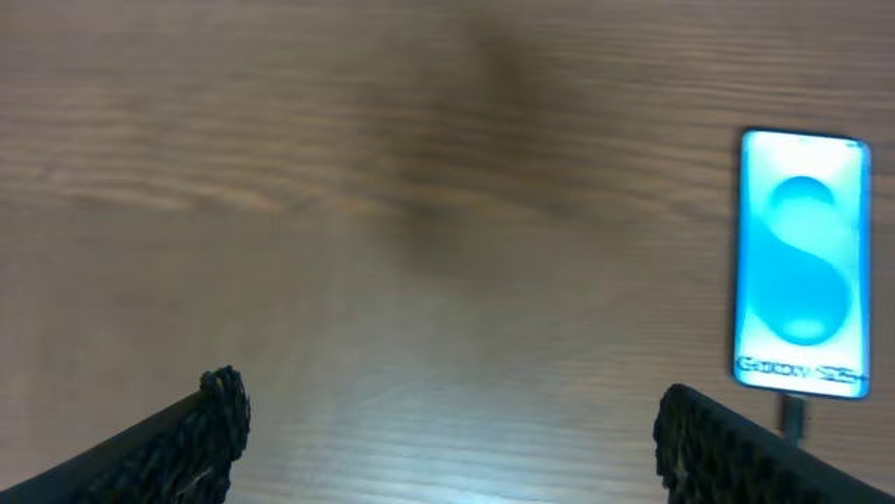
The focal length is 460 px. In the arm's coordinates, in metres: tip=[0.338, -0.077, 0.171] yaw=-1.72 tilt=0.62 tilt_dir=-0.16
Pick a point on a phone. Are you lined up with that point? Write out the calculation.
Phone: at (803, 244)
Where the gripper would land if lowered vertically: (445, 358)
Error right in the picture ≈ 0.215 m
Error up in the picture ≈ 0.069 m
Picture right, in the arm's axes = (cos(yaw), sin(yaw)) = (cos(-1.72), sin(-1.72)) = (-0.149, -0.989)
Picture up, in the arm's axes = (-sin(yaw), cos(yaw)) = (0.989, -0.149)
Move = error right × picture right + error up × picture up = 0.215 × (-0.149, -0.989) + 0.069 × (0.989, -0.149) = (0.036, -0.223) m
Goal = tip + move = (0.338, -0.077) + (0.036, -0.223) = (0.374, -0.300) m
Length of the move = √(0.036² + (-0.223)²) = 0.226 m
Lined up (within 0.02 m)? 0.226 ≥ 0.02, so no
